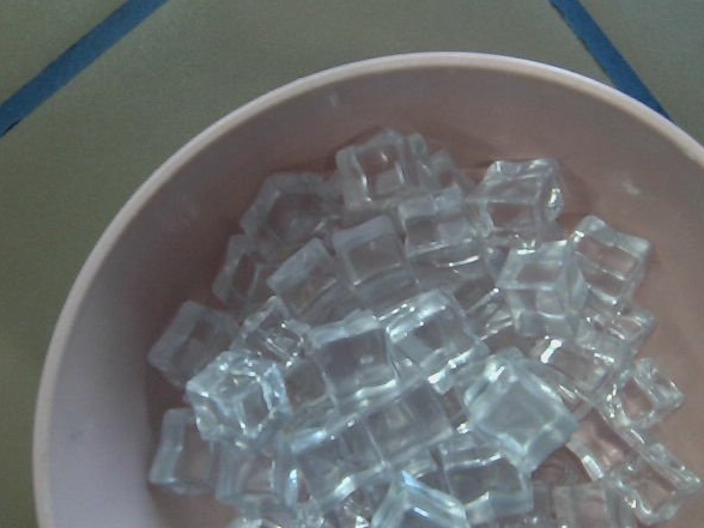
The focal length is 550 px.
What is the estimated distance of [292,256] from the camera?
181 mm

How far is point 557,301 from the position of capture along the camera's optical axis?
0.580 ft

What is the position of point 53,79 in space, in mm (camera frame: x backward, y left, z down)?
(-225, 122, -75)

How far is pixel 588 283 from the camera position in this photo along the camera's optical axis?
0.598 ft

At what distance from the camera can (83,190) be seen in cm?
22.7

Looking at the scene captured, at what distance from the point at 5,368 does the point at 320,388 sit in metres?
0.14

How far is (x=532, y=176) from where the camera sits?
17.6 centimetres

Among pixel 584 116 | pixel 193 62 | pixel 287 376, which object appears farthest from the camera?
pixel 193 62

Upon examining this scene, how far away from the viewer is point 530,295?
17.7 centimetres

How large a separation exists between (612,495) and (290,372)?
116 millimetres

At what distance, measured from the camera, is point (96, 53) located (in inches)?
8.86

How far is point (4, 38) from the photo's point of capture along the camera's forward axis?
0.735 ft

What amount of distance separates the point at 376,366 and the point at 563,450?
0.246 feet

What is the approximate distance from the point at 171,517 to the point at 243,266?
0.08 m

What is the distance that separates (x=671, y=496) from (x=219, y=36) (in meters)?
0.24

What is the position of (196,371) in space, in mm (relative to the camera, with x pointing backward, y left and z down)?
(-180, 50, 35)

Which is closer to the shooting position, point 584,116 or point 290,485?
point 584,116

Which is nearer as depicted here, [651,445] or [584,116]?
[584,116]

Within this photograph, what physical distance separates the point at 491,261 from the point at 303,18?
0.13 metres

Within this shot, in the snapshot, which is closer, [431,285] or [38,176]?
[431,285]

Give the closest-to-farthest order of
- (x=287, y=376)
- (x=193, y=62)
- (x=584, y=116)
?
(x=584, y=116) → (x=287, y=376) → (x=193, y=62)

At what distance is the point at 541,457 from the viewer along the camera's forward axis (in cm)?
16.2

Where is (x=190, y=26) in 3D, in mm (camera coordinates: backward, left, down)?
(-226, 66, -97)
